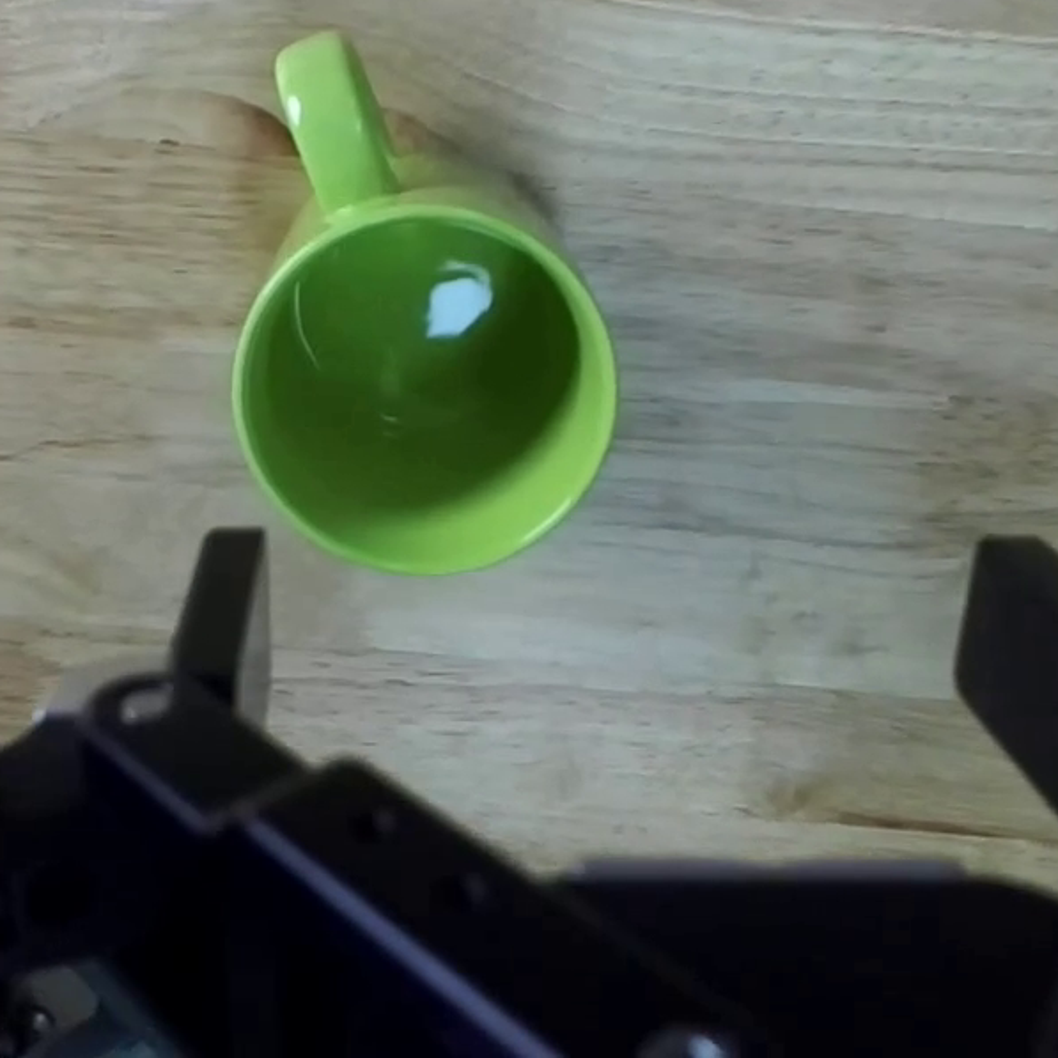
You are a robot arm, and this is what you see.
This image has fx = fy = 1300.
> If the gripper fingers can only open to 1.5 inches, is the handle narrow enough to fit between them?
yes
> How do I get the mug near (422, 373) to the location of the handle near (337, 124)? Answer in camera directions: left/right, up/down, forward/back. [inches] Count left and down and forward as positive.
(0.9, -2.0, -3.7)
